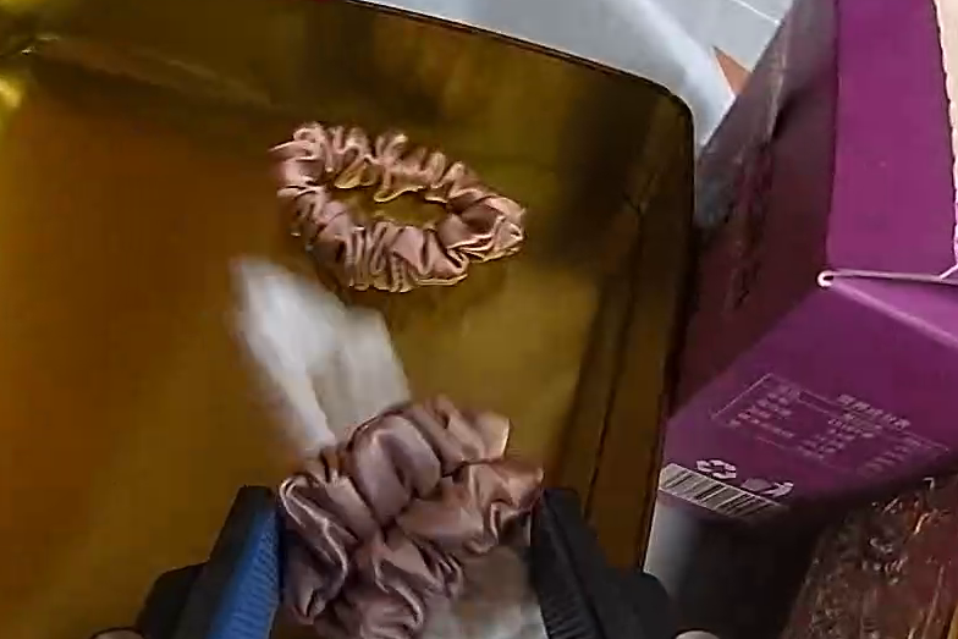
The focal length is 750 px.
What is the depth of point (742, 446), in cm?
14.4
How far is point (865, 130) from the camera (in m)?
0.101
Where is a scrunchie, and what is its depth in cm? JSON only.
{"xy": [364, 253], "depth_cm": 20.1}
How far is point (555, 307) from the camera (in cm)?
21.6
